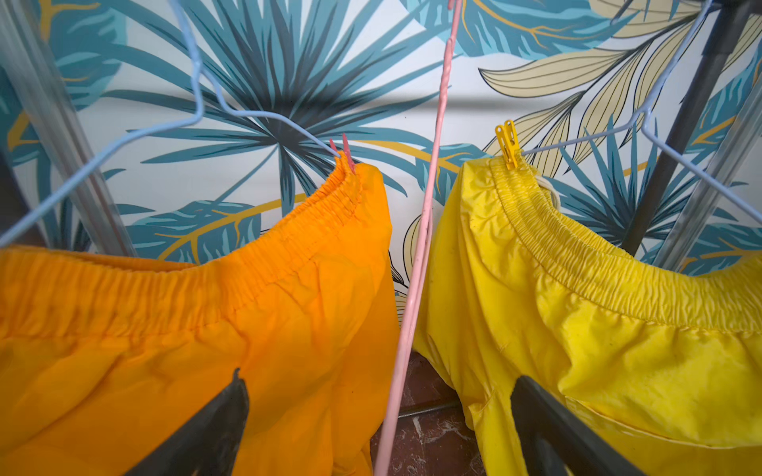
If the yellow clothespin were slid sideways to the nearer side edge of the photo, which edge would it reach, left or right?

right

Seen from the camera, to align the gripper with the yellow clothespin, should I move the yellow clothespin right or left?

left

